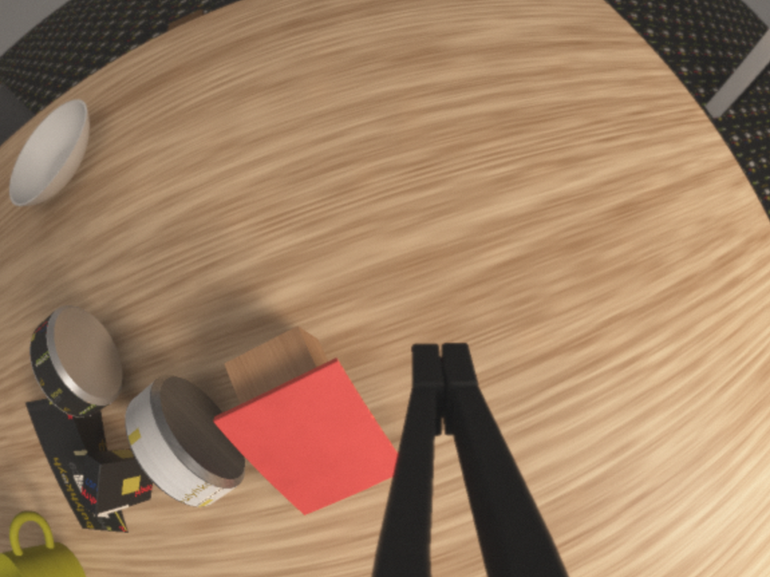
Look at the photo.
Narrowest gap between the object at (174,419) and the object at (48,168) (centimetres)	27.7
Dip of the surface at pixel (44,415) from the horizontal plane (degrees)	20
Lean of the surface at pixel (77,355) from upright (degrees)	0
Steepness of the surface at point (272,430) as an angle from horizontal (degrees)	38
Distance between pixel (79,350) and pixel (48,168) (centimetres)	31.9
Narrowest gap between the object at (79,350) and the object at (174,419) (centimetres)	4.6
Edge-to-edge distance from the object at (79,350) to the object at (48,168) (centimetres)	16.7
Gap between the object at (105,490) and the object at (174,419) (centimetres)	4.4
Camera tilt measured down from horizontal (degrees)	74
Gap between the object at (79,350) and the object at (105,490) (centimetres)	3.3
